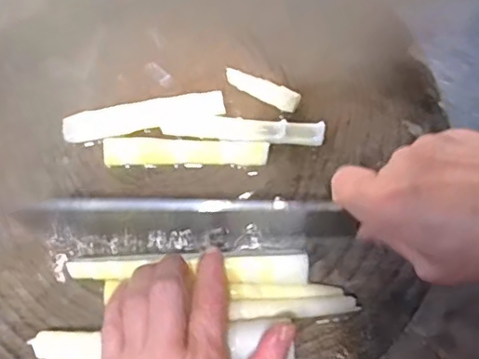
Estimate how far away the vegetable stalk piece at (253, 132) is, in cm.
44.3
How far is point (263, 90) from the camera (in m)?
0.453
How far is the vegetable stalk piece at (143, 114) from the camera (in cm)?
44.8
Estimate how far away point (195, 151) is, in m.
0.434
